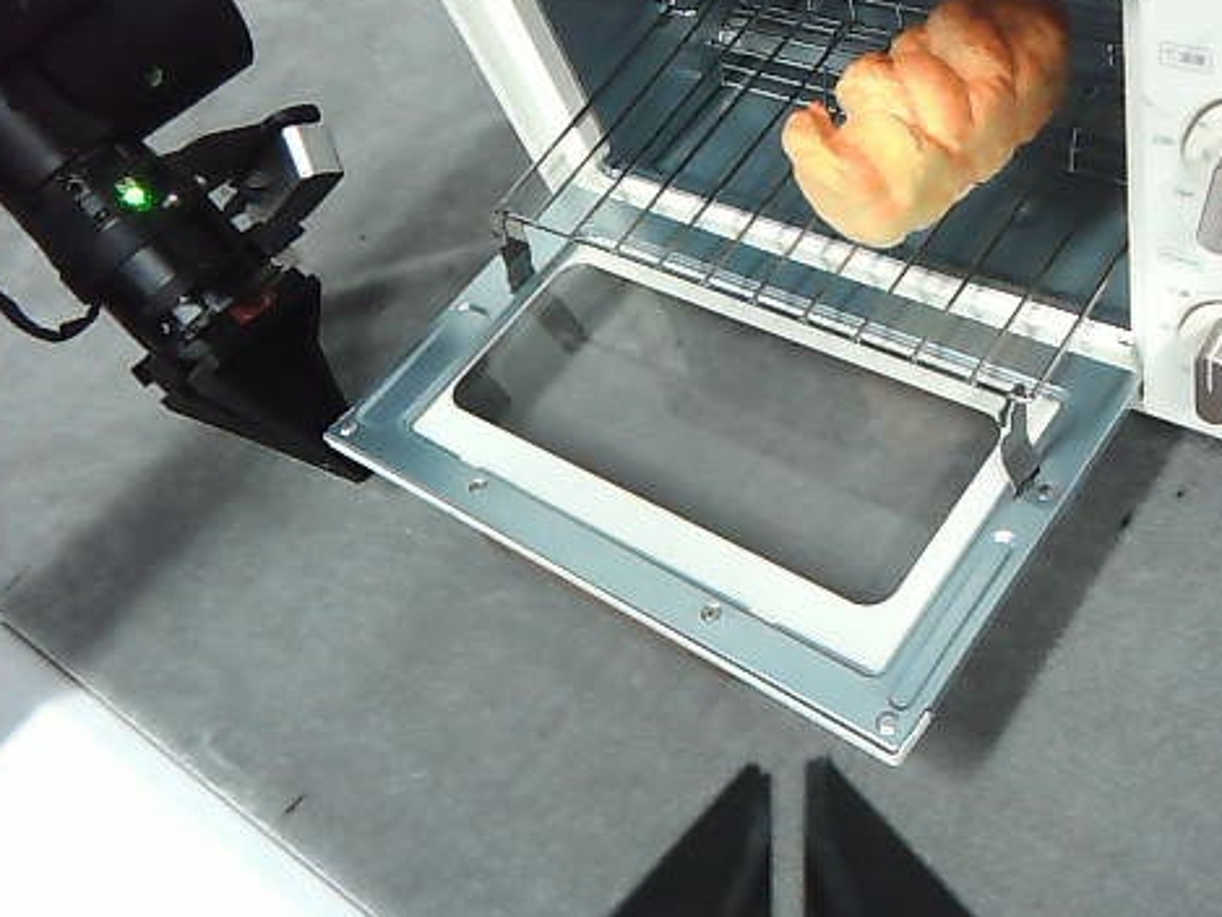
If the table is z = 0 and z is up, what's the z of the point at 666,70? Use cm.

Approximately 4.9 cm

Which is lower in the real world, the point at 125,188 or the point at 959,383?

The point at 959,383

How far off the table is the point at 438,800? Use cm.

Approximately 0.0 cm

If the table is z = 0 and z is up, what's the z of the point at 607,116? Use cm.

Approximately 6.0 cm

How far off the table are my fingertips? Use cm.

Approximately 26.7 cm

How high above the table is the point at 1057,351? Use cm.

Approximately 4.5 cm

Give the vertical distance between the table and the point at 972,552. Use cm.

Approximately 4.1 cm

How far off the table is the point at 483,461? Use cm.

Approximately 3.7 cm

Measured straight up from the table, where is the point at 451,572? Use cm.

Approximately 0.0 cm

